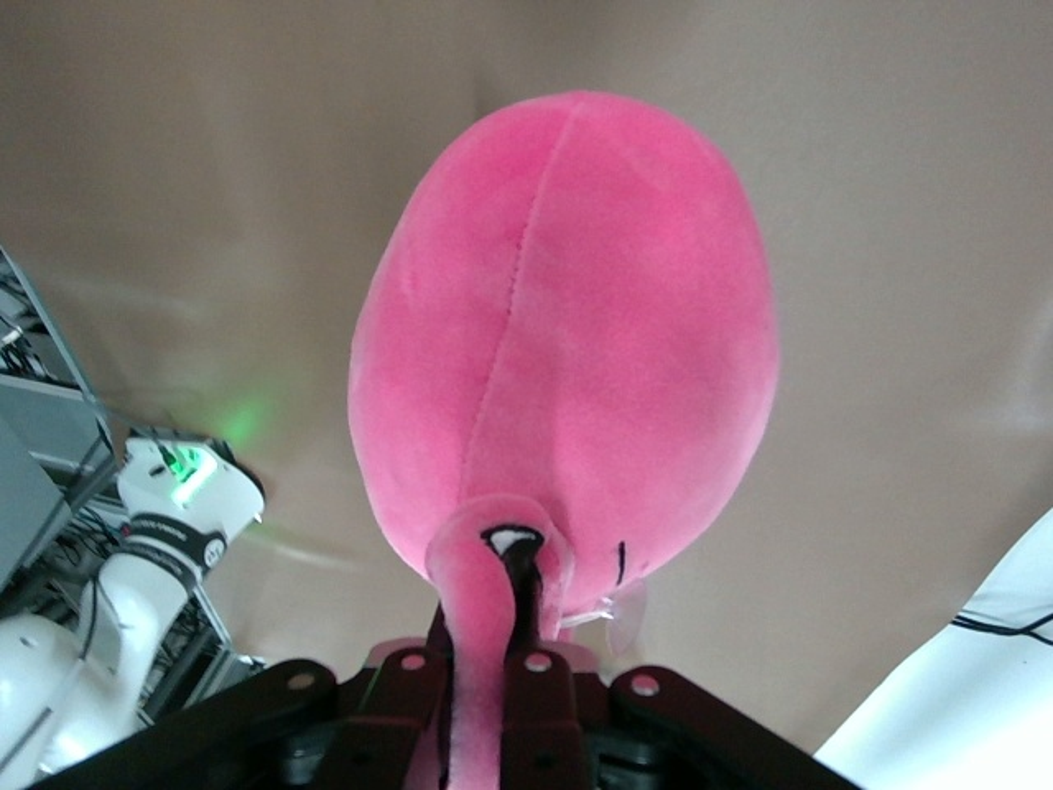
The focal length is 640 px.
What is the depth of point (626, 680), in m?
0.112
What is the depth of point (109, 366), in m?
0.858
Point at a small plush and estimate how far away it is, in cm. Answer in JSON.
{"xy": [565, 349], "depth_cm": 16.2}
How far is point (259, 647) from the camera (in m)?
1.379
